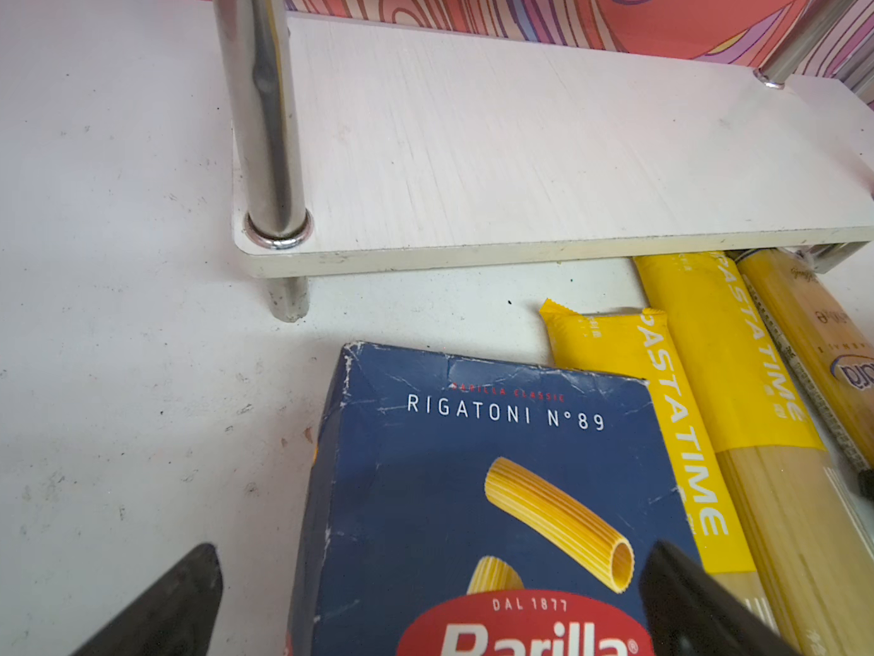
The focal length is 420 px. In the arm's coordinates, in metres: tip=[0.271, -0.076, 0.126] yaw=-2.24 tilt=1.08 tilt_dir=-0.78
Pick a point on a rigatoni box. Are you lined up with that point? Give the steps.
Rigatoni box: pixel (476, 469)
Going straight down, the gripper lands at: (393, 594)
Error right in the picture ≈ 0.031 m
Error up in the picture ≈ 0.038 m
Picture right, in the arm's axes = (cos(yaw), sin(yaw)) = (cos(-2.24), sin(-2.24)) = (-0.620, -0.784)
Picture up, in the arm's axes = (-sin(yaw), cos(yaw)) = (0.784, -0.620)
Move = error right × picture right + error up × picture up = 0.031 × (-0.620, -0.784) + 0.038 × (0.784, -0.620) = (0.011, -0.048) m
Target = tip + move = (0.271, -0.076) + (0.011, -0.048) = (0.282, -0.124) m
Distance to move = √(0.011² + (-0.048)²) = 0.049 m
Lined up (within 0.02 m)? 0.049 ≥ 0.02, so no
